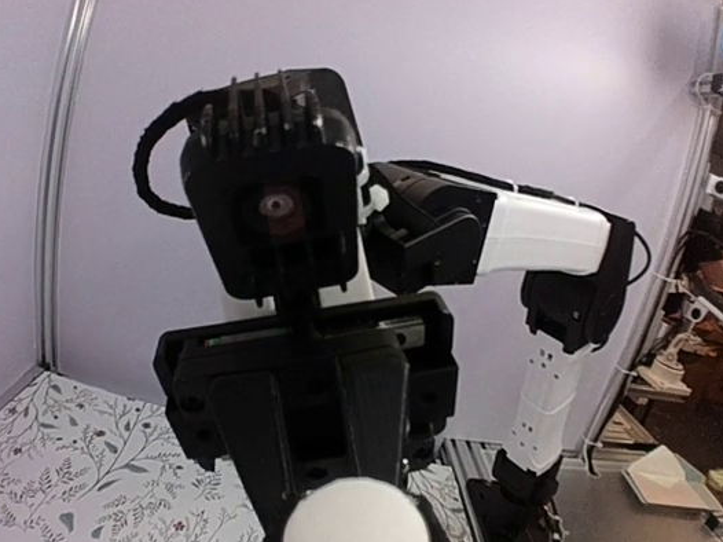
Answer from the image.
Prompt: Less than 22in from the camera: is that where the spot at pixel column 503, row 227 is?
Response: Yes

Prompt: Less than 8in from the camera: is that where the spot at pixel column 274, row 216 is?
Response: Yes

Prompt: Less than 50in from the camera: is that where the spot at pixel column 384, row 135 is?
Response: Yes

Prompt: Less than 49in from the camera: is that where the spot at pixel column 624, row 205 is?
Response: Yes

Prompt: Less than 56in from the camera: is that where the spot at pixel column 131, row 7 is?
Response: Yes

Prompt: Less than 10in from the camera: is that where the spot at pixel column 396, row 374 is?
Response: Yes

